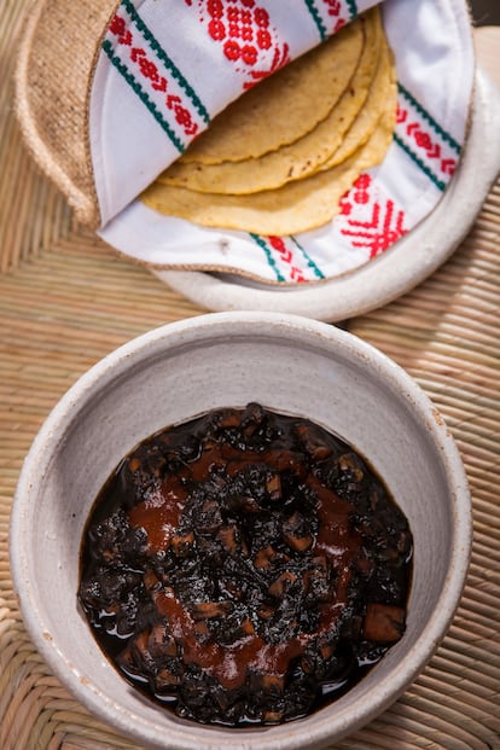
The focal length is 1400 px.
Estimate depth: the stack of tortillas. [cm] Leave out the unit. -> 66.4
So which is further, the bowl interior or the corn tortilla at pixel (278, 202)? -> corn tortilla
What's the distance from my viewpoint to the point at (140, 290) in cm? Leave out the unit. -> 66.3
Report the point-to-point distance between the stack of tortillas at pixel (291, 140) and the corn tortilla at pixel (278, 202). [cm] Leave out the unit. -> 3.0
The point at (262, 387): more than 27 centimeters from the lens or not? (Y/N) -> Y
Next, the distance between the bowl interior at pixel (186, 394) and the point at (315, 257). [cm] Leave out the unit. -> 11.5
How far off is the point at (371, 604) from whoever took this picture in cm? Leave out the unit. -> 52.8
